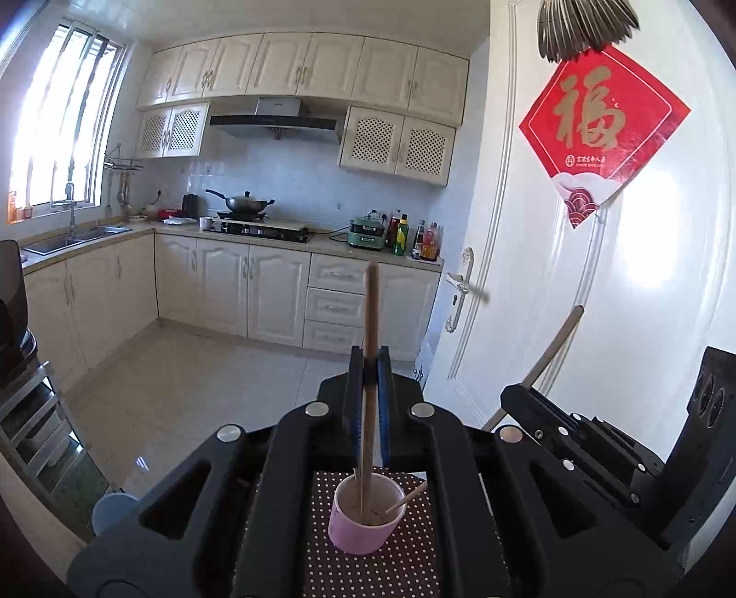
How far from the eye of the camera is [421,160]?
1771 millimetres

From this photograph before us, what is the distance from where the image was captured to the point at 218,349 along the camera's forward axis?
1.684m

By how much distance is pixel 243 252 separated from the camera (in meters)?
1.642

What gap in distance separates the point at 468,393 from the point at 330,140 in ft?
5.928

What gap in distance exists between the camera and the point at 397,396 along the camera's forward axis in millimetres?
88

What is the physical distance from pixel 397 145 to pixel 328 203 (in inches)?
26.69

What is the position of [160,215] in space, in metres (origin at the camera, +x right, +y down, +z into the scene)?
(-1.743, -0.561, 1.834)

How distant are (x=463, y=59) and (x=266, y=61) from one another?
53.13 inches

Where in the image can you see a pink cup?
(364, 515)

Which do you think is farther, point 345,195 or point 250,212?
point 345,195

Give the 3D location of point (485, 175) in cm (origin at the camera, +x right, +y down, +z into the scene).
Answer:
(30.7, -29.0, 67.8)

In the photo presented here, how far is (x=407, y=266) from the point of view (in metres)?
1.718

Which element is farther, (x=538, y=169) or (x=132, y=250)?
(x=132, y=250)

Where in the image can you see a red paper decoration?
(603,129)

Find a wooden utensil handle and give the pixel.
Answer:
(369,322)

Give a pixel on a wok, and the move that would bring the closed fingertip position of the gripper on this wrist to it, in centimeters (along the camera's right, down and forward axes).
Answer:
(244, 203), offset (-87.0, -59.0, 163.9)

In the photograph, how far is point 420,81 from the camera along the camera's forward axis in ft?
4.935

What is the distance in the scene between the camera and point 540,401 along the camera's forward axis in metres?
0.133

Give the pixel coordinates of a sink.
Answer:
[69, 239]

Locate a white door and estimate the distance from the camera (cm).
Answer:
[575, 276], 39.0 cm

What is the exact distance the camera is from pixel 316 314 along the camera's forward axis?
5.865ft

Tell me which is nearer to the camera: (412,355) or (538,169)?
(538,169)

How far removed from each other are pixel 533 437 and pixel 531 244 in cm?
49.1
